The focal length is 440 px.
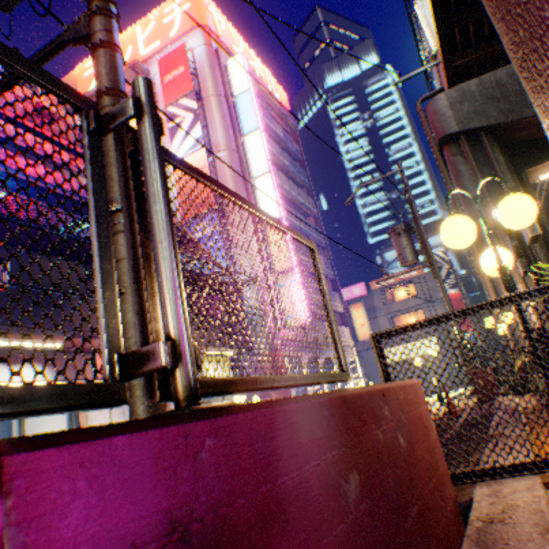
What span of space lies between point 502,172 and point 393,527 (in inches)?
527

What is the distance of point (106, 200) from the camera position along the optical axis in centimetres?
160

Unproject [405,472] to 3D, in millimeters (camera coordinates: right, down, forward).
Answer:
(611, 919, 2045)

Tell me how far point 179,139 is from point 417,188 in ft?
187

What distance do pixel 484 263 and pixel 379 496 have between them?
9.96 ft

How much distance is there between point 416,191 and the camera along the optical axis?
76.3m

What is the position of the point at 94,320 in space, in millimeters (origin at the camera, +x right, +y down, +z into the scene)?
(-5290, 1353, 12915)

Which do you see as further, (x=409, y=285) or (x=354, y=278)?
(x=354, y=278)

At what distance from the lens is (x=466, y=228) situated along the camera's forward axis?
347 centimetres

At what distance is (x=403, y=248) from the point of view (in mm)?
17269

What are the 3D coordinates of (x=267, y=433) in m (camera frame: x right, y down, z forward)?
(-0.02, 0.39, 1.09)

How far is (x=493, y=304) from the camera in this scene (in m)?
3.20

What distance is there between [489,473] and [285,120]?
1670 inches

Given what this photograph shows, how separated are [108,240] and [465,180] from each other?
13.6 metres

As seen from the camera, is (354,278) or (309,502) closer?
(309,502)

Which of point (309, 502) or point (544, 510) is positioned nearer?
point (309, 502)

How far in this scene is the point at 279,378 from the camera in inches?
92.3

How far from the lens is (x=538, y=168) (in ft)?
43.9

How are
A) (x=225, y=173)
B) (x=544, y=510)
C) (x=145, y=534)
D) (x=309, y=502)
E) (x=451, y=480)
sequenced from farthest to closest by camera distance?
(x=225, y=173), (x=451, y=480), (x=544, y=510), (x=309, y=502), (x=145, y=534)

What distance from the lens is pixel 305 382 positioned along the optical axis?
2622 mm

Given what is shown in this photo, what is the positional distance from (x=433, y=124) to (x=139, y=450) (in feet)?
48.8

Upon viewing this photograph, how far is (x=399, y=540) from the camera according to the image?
5.50 ft

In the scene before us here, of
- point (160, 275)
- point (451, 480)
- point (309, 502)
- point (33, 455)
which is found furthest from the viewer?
point (451, 480)
